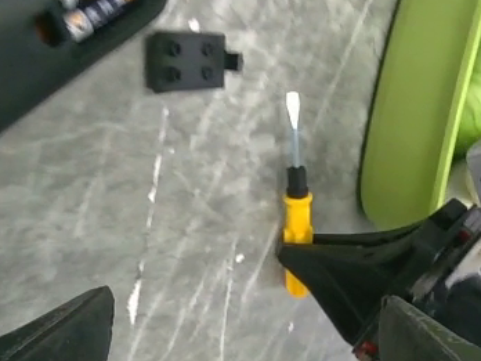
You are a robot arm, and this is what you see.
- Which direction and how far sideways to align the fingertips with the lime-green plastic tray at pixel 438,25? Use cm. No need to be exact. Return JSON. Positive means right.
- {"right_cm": 13}
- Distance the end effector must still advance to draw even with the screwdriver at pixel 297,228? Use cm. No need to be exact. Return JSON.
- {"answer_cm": 16}
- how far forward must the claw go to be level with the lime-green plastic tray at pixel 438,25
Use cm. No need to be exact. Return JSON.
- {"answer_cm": 30}
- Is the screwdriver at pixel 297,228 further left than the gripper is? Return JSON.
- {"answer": false}
